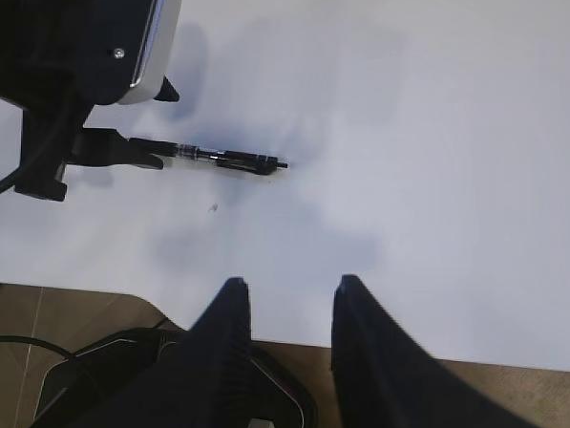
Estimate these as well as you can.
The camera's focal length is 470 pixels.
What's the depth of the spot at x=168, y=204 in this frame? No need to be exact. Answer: roughly 381 mm
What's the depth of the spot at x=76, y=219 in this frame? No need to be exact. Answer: roughly 385 mm
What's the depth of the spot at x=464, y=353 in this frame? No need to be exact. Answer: roughly 341 mm
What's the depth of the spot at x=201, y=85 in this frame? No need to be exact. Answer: roughly 399 mm
